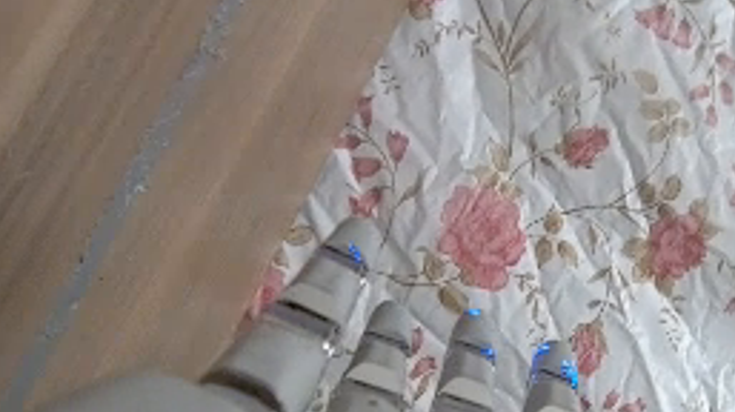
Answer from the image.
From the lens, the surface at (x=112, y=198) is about 290 mm away.
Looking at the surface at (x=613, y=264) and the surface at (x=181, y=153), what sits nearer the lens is the surface at (x=181, y=153).
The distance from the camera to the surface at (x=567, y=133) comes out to 551 mm.
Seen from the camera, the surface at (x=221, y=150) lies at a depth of 366 mm.
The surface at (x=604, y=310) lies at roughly 524 mm from the camera.
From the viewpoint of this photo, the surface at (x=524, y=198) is 550 mm away.
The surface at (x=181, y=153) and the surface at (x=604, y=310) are 359 mm apart.
